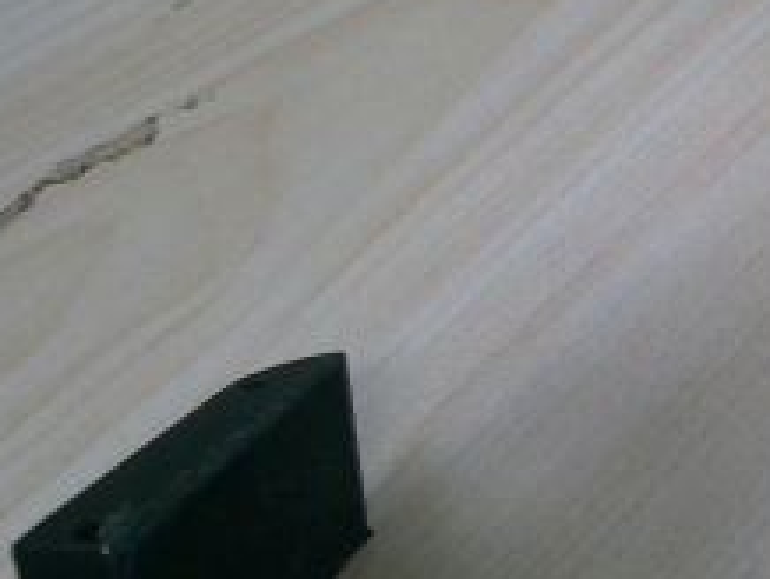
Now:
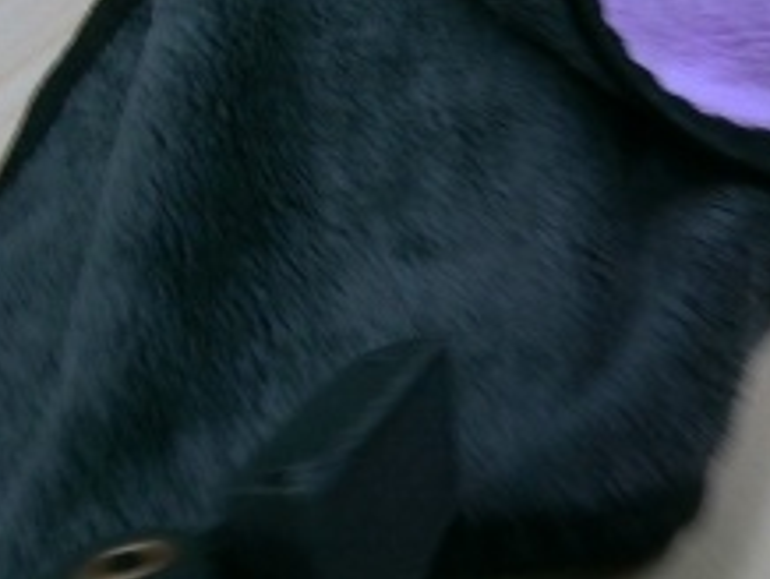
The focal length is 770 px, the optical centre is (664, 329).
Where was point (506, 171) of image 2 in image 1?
out of view
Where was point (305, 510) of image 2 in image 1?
on the gripper
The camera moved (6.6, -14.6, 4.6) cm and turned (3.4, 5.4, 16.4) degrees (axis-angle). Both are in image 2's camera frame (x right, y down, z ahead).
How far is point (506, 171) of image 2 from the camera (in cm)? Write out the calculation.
In image 1: out of view, so can't triangulate
Estimated depth ≈ 16.3 cm
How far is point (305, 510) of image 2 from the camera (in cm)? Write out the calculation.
In image 1: it moves with the camera, so can't triangulate
Estimated depth ≈ 6.3 cm
